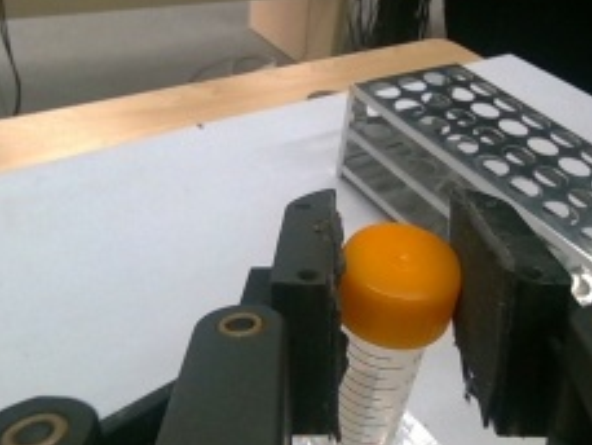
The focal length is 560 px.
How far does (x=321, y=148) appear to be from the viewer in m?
0.434

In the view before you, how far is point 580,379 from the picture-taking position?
6.5cm

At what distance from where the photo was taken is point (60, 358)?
270 mm

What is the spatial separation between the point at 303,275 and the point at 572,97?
576 mm

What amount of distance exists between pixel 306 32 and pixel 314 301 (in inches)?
75.20

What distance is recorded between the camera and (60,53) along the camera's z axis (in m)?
2.048

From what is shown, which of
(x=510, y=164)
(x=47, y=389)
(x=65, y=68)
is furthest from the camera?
(x=65, y=68)

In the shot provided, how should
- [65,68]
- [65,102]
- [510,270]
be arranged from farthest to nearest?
[65,68] > [65,102] > [510,270]

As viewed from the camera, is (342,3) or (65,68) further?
(65,68)

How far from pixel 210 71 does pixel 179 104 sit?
1.622 meters

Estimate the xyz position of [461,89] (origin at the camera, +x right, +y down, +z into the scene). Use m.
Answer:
(0.112, -0.090, 0.373)

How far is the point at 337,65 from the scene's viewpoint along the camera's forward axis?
61.0cm

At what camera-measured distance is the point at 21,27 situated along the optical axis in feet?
7.185

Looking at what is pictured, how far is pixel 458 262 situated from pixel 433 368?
7.86 inches

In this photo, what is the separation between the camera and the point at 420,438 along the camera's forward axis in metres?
0.174

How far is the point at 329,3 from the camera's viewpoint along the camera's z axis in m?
1.792

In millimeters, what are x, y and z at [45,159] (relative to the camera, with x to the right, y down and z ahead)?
(-183, -46, 425)

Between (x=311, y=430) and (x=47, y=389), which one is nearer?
(x=311, y=430)

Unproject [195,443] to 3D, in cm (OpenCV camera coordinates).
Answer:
(-0.9, 2.1, 5.3)

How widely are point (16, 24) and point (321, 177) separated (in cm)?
220.5

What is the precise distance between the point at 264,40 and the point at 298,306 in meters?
2.356

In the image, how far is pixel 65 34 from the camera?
2177mm

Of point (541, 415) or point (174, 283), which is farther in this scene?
point (174, 283)
